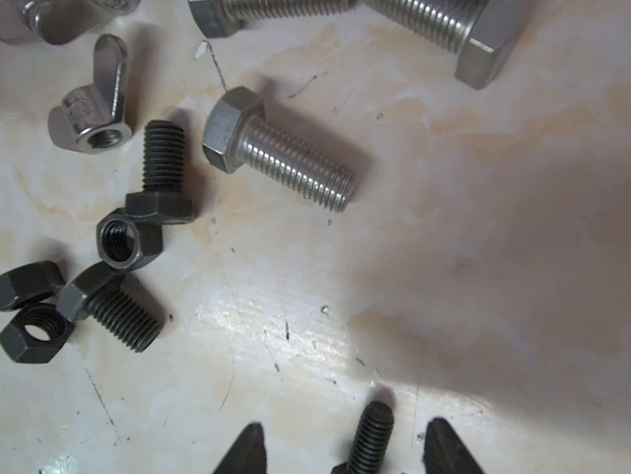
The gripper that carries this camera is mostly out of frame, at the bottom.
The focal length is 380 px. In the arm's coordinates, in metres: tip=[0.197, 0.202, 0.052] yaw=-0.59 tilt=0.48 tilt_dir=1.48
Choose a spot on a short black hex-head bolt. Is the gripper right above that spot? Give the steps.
Short black hex-head bolt: at (360, 466)
Spot straight below the gripper: (380, 375)
Gap right in the picture ~ -0.005 m
Gap up in the picture ~ -0.026 m
Picture right, in the arm's axes = (cos(yaw), sin(yaw)) = (cos(-0.59), sin(-0.59)) = (0.831, -0.556)
Picture up, in the arm's axes = (-sin(yaw), cos(yaw)) = (0.556, 0.831)
Move = gap right * picture right + gap up * picture up = -0.005 * (0.831, -0.556) + (-0.026) * (0.556, 0.831) = (-0.019, -0.019) m
Goal = tip + move = (0.197, 0.202) + (-0.019, -0.019) = (0.178, 0.183) m
Length of the move = sqrt((-0.019)**2 + (-0.019)**2) = 0.027 m
Lined up (within 0.02 m)? 0.027 >= 0.02, so no
